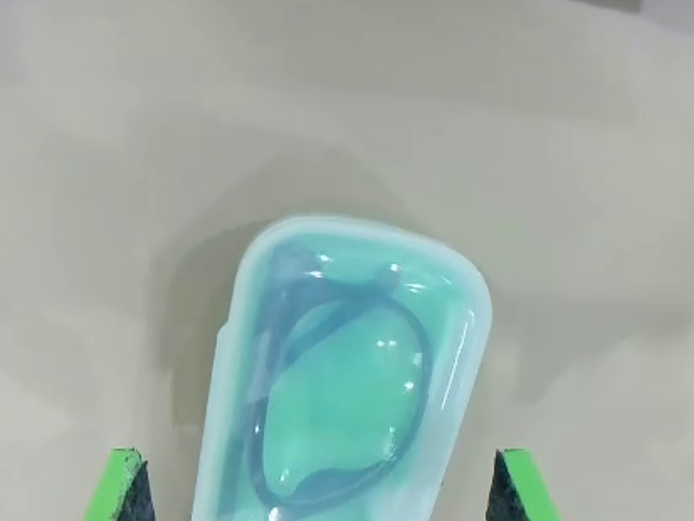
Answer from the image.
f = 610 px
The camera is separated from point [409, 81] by 15.3 centimetres.
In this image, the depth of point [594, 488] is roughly 18.8 centimetres.
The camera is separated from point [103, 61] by 14.3 centimetres.
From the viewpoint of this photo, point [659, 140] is 16.4 centimetres away.
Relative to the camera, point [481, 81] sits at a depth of 15.5 centimetres.
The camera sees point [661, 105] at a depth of 16.1 centimetres.
